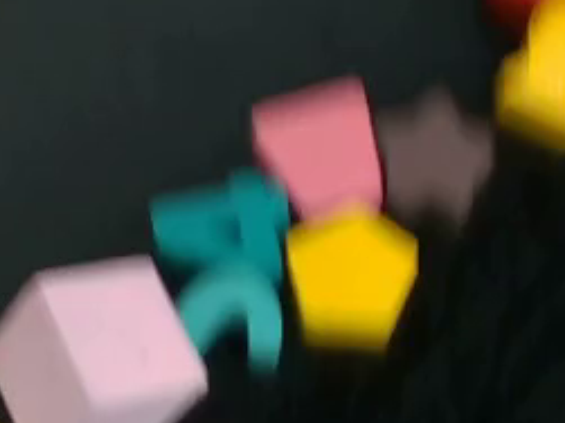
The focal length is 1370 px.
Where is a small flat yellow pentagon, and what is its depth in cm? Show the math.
Position in the image: (354, 277)
Opposite edges: (352, 212), (352, 349)
Apparent size = 349 - 212 = 137 px
True size ≈ 3.6 cm
Depth = focal length × true size / apparent size = 1370 × 3.6 / 137 = 36.0 cm
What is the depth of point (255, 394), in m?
0.358
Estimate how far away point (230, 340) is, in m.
0.363
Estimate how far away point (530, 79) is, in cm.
38.2
